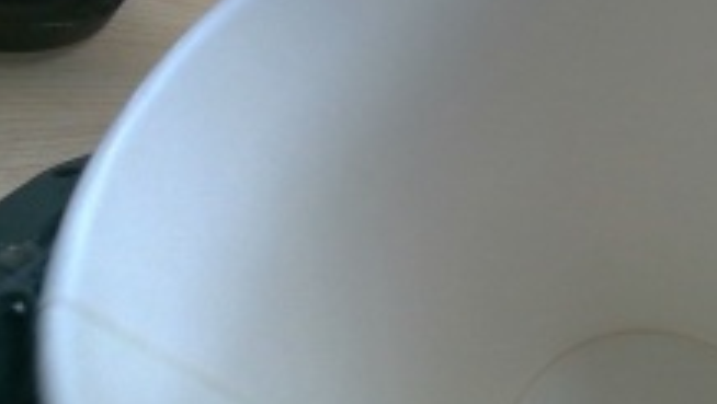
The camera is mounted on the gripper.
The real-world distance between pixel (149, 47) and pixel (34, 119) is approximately 0.06 metres.
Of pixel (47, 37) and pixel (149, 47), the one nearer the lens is pixel (47, 37).
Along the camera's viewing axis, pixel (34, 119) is 0.20 metres out.
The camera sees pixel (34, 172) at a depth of 0.19 metres.
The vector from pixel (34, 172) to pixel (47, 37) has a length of 0.04 metres.
